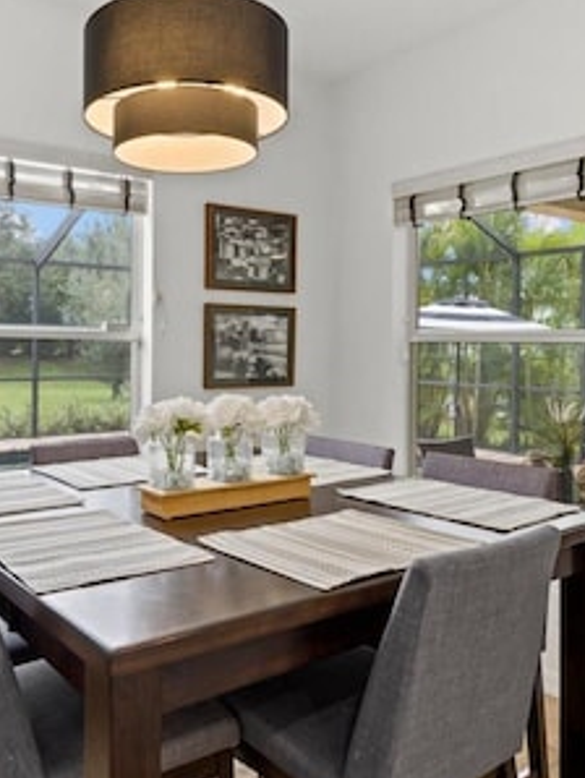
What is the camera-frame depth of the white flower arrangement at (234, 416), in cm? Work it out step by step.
Edge pixels: (205, 413), (256, 413)
Physical size parallel to the image plane ≈ 12.7 cm
Apparent size = 256 - 205 = 51 px
Focal length ≈ 750 px
Distance from the camera = focal length · physical size / apparent size = 750 · 12.7 / 51 = 186.8 cm
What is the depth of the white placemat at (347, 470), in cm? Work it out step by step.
Edge pixels: (306, 461), (389, 474)
Physical size parallel to the image plane ≈ 25.1 cm
Apparent size = √((389 - 306)² + (474 - 461)²) = 84 px
Distance from the camera = focal length · physical size / apparent size = 750 · 25.1 / 84 = 224.1 cm
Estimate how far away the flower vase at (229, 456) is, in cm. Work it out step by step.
Edge pixels: (229, 429), (229, 483)
Physical size parallel to the image plane ≈ 13.3 cm
Apparent size = 483 - 429 = 54 px
Distance from the camera = focal length · physical size / apparent size = 750 · 13.3 / 54 = 184.7 cm
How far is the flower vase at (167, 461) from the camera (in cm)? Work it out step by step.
Edge pixels: (171, 434), (171, 490)
Physical size parallel to the image plane ≈ 13.4 cm
Apparent size = 490 - 434 = 56 px
Distance from the camera = focal length · physical size / apparent size = 750 · 13.4 / 56 = 179.5 cm
